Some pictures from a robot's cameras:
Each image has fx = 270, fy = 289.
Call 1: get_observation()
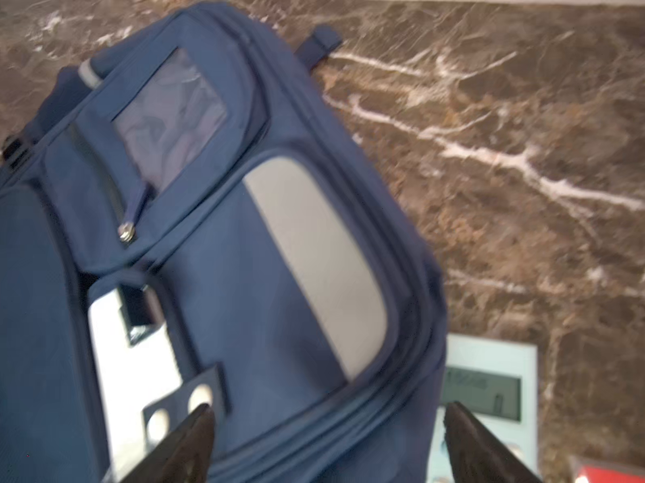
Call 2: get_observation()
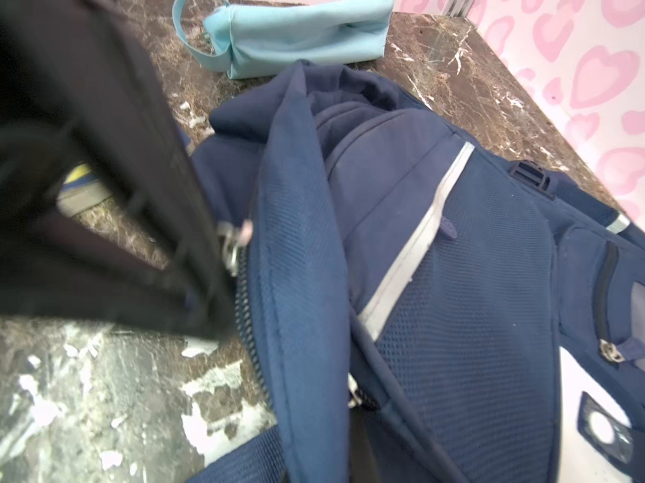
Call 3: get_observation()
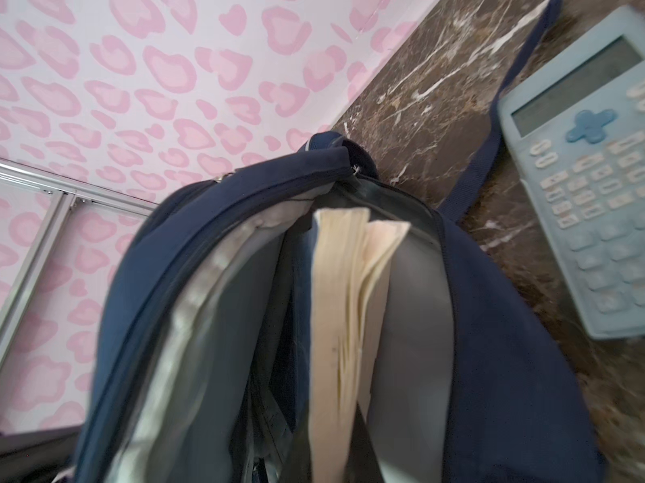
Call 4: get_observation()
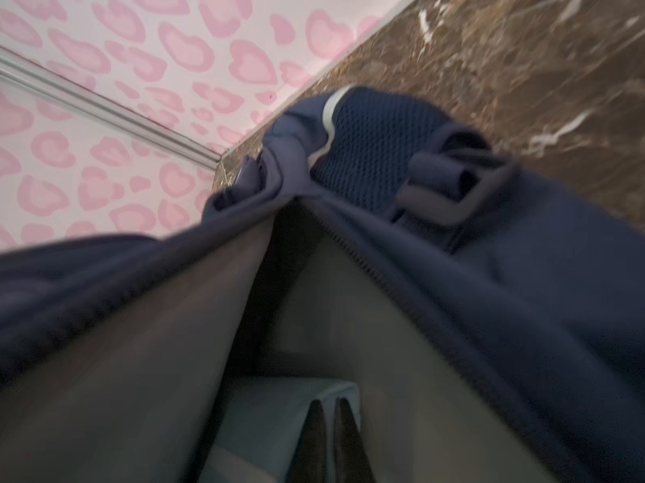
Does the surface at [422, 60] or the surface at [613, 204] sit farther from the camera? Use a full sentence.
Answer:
As for the surface at [422, 60] and the surface at [613, 204], the farther away is the surface at [422, 60].
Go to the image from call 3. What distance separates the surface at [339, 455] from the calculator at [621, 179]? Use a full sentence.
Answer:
A straight line from the surface at [339, 455] to the calculator at [621, 179] would be 7.3 inches long.
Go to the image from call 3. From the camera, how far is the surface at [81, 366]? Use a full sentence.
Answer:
The estimated depth of the surface at [81, 366] from the camera is 22.4 inches.
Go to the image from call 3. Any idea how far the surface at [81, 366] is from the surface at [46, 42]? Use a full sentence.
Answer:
A string stretched from the surface at [81, 366] to the surface at [46, 42] would measure 21.6 inches.
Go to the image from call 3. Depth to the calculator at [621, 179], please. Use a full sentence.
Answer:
Looking through the camera, the calculator at [621, 179] is about 5.4 inches away.
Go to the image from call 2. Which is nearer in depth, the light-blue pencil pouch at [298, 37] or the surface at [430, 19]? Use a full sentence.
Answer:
Measured from the camera, the closer of the light-blue pencil pouch at [298, 37] and the surface at [430, 19] is the light-blue pencil pouch at [298, 37].
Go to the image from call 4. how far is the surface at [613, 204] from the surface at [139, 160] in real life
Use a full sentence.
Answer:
The estimated distance from the surface at [613, 204] to the surface at [139, 160] is 27.1 inches.
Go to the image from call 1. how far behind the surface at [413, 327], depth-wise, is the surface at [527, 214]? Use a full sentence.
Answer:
The depth offset of the surface at [527, 214] relative to the surface at [413, 327] is 2.0 inches.
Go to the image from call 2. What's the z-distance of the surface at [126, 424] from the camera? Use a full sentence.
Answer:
The z-distance from the camera to the surface at [126, 424] is 6.2 inches.
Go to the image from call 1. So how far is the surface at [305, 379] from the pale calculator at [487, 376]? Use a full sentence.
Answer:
The Euclidean distance from the surface at [305, 379] to the pale calculator at [487, 376] measures 4.2 inches.
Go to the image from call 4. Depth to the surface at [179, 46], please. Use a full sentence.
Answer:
Seen from the camera, the surface at [179, 46] lies at a depth of 15.3 inches.
